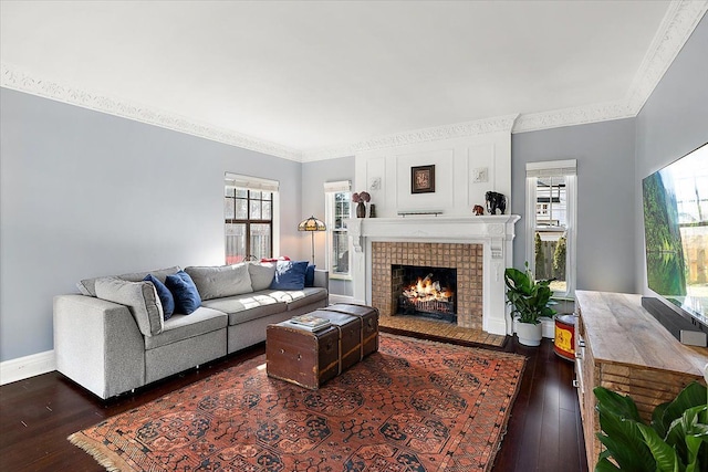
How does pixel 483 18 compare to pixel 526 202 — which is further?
pixel 526 202

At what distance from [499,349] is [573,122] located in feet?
8.86

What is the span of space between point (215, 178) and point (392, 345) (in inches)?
123

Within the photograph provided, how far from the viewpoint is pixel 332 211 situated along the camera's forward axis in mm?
5805

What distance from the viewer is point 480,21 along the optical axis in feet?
7.45

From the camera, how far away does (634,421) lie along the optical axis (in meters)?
1.14

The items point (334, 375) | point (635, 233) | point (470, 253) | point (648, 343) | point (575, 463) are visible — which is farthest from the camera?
point (470, 253)

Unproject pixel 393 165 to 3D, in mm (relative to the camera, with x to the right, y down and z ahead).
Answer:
(577, -1040, 5055)

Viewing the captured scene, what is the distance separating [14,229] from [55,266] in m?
0.44

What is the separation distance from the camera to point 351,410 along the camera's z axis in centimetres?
243

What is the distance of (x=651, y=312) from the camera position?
203 centimetres

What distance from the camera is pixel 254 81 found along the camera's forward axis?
10.4ft

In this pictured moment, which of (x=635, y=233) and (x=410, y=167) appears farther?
(x=410, y=167)

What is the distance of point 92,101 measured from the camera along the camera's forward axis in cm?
339

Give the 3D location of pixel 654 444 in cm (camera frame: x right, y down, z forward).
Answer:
(90, 63, 103)

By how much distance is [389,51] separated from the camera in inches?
104

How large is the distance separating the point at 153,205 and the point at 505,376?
4.03 metres

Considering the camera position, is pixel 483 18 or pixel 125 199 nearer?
pixel 483 18

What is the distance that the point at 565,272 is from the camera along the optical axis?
4.02 meters

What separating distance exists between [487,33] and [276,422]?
9.95ft

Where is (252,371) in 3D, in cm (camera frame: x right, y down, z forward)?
(-91, 123, 310)

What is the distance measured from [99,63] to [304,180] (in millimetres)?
3457

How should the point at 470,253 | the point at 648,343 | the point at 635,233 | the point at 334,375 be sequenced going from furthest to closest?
the point at 470,253
the point at 635,233
the point at 334,375
the point at 648,343
